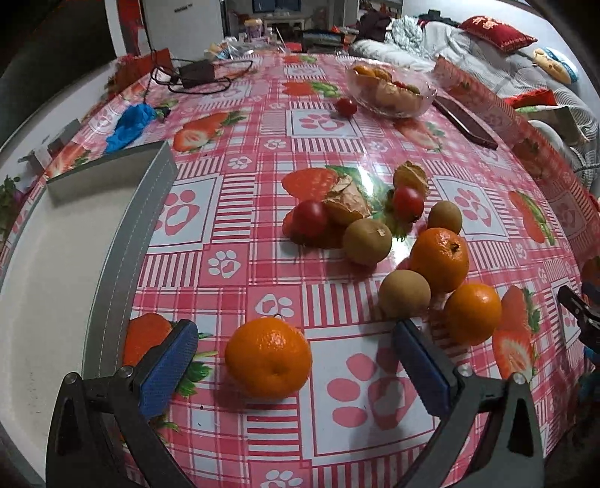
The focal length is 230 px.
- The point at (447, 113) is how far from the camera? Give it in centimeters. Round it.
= 26
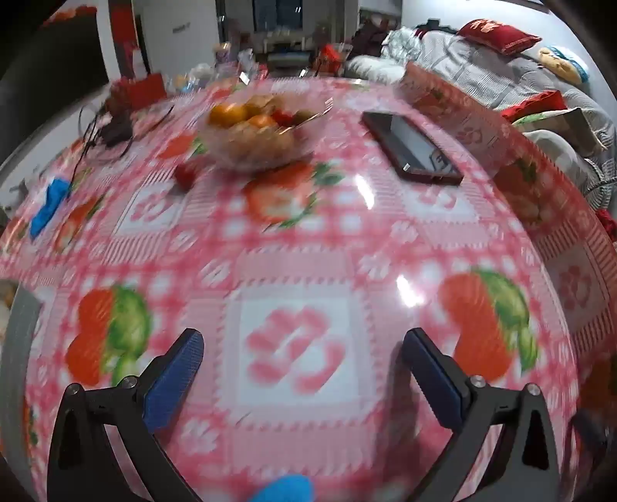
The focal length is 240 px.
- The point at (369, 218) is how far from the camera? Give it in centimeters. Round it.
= 18
